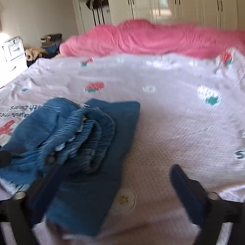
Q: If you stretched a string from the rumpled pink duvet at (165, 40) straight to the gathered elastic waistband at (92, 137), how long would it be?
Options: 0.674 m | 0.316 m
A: 0.674 m
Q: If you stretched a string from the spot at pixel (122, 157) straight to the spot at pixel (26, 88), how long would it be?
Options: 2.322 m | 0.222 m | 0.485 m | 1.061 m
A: 0.485 m
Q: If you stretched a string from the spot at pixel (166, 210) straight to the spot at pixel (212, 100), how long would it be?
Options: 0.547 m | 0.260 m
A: 0.260 m
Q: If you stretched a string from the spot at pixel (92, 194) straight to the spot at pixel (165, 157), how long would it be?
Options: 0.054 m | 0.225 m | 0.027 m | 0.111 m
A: 0.111 m
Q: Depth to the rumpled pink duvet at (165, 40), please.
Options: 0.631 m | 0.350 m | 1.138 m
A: 0.631 m
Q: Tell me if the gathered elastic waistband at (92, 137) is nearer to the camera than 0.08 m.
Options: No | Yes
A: No
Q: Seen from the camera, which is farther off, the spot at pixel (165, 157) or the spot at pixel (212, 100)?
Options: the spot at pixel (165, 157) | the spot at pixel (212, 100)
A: the spot at pixel (212, 100)
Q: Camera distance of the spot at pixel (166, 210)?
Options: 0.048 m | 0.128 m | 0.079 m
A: 0.128 m
